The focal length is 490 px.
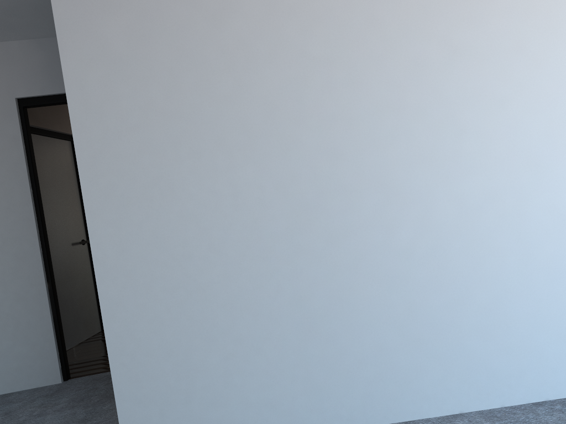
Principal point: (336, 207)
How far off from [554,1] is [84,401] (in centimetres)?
349

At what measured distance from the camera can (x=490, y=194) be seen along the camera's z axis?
219 centimetres

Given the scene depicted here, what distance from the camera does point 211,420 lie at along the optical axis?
220cm

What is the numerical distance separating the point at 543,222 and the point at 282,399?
142cm

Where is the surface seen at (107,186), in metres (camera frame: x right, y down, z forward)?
(-1.03, -0.09, 2.18)

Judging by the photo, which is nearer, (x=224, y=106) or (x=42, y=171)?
(x=224, y=106)

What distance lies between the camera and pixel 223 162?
218 centimetres

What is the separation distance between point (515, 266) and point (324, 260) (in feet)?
2.83

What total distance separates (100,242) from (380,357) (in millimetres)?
1364

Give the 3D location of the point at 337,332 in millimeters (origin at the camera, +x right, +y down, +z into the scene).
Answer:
(6, 565, 2198)

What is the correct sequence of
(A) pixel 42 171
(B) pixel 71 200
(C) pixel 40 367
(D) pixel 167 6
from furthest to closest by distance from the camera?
(B) pixel 71 200
(A) pixel 42 171
(C) pixel 40 367
(D) pixel 167 6

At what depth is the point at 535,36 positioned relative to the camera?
85.4 inches

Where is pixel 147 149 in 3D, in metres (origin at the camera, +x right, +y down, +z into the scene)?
(-0.85, -0.26, 2.17)

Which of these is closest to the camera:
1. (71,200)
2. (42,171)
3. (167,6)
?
(167,6)

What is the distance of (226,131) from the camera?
2.17 meters

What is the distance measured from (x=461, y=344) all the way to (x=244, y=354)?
0.99m

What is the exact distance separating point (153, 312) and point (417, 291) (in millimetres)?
1193

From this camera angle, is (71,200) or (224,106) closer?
(224,106)

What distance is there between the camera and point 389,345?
2.20m

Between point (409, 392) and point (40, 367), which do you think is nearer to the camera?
point (409, 392)

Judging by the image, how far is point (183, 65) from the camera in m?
2.17

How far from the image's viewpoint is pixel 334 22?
7.10 ft

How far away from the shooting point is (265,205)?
2.18 meters
